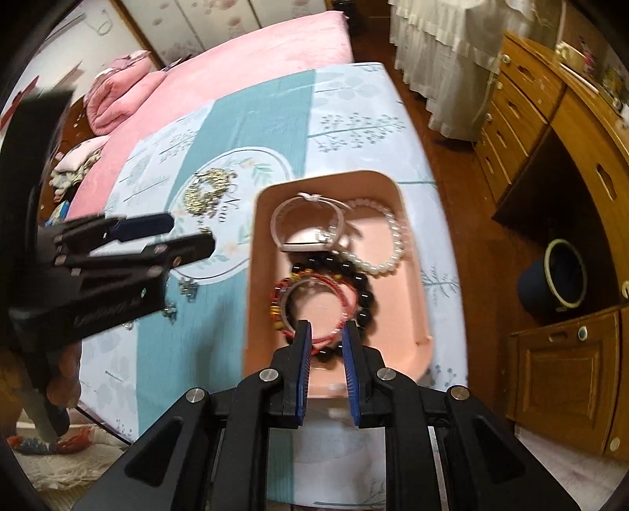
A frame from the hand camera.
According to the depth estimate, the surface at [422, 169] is 24.2 cm from the camera.
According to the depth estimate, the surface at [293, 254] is 23.0 cm from the camera.
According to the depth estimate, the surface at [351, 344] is 9.8 cm from the camera.
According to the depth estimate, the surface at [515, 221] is 82.2 cm from the camera.
